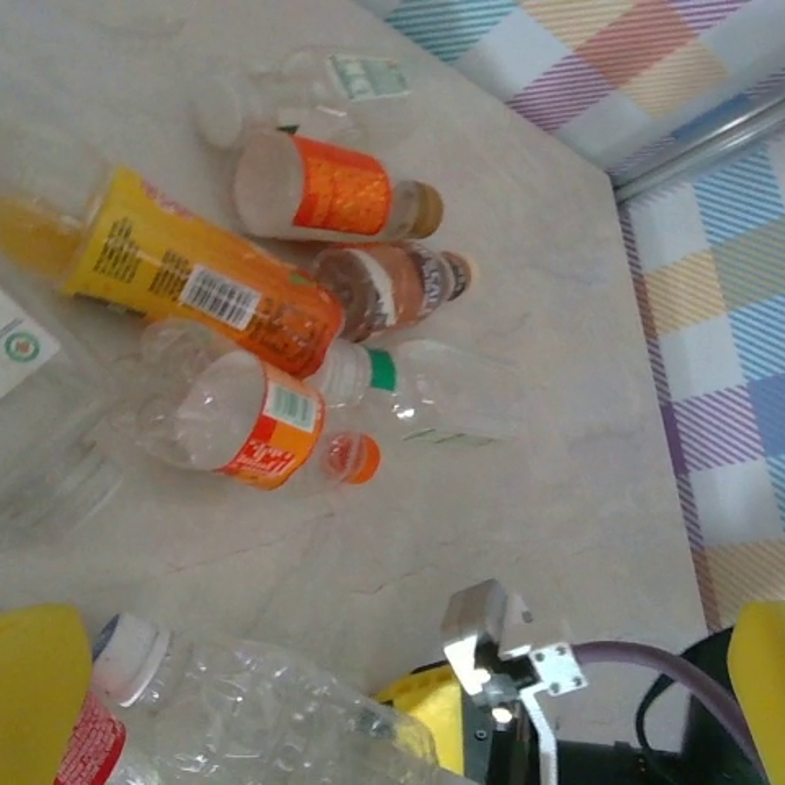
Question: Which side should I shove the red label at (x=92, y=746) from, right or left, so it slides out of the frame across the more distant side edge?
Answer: left

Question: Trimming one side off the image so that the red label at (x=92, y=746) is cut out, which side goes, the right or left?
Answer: left

